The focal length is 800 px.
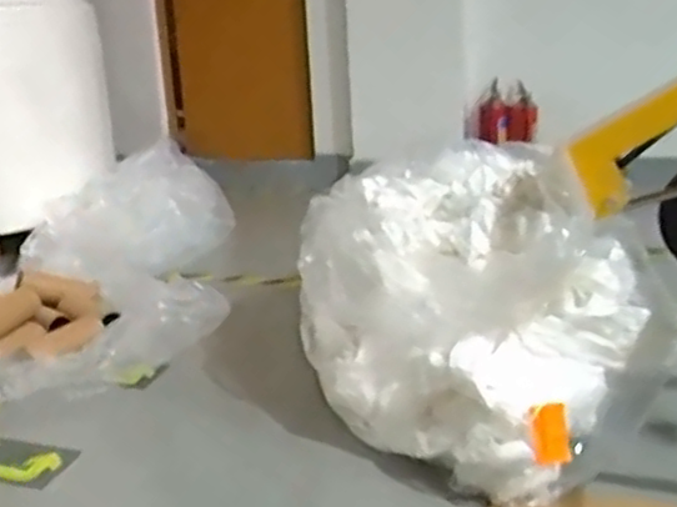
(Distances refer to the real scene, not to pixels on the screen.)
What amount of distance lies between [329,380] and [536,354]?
0.414 metres

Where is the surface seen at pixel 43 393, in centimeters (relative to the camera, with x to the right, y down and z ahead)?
(-69.3, 33.0, 184.5)

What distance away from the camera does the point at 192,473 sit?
1.621 metres

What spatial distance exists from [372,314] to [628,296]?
1.592 ft

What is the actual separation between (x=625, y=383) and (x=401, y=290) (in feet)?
1.508

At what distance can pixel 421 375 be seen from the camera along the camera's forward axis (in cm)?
150.3

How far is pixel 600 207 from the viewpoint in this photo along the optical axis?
1566mm

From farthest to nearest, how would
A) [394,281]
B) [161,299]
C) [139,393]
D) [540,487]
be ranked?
1. [161,299]
2. [139,393]
3. [394,281]
4. [540,487]

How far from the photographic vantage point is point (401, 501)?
147.5 cm

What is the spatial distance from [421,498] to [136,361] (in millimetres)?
860

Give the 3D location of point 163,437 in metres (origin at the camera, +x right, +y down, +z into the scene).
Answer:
(-0.379, 0.398, 1.709)

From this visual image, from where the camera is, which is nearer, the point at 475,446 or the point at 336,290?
the point at 475,446

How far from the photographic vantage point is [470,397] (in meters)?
1.450

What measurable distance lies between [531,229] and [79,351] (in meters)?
1.130

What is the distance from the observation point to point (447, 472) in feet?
4.798

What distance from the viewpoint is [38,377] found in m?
1.892

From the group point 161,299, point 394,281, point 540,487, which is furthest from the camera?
point 161,299

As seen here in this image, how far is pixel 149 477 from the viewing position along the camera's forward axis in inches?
62.85

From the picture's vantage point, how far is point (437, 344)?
58.09 inches

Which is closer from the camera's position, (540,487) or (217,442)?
(540,487)

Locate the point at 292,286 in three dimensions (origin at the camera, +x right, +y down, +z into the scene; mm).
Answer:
(-154, 111, 2672)

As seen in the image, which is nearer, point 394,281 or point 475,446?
point 475,446

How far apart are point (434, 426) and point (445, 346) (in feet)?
0.552
